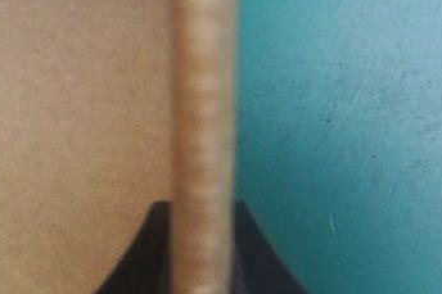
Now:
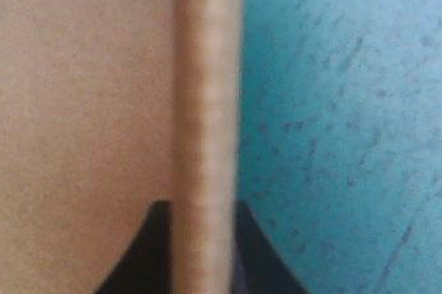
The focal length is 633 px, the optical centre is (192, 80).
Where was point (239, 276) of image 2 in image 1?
on the gripper
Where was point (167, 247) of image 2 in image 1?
on the gripper
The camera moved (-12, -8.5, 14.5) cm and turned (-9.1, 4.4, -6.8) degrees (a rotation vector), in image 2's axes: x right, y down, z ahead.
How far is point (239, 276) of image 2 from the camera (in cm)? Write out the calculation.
Same point in image 1: it moves with the camera, so can't triangulate
Estimated depth ≈ 9.0 cm
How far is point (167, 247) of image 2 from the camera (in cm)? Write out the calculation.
Same point in image 1: it moves with the camera, so can't triangulate
Estimated depth ≈ 9.9 cm
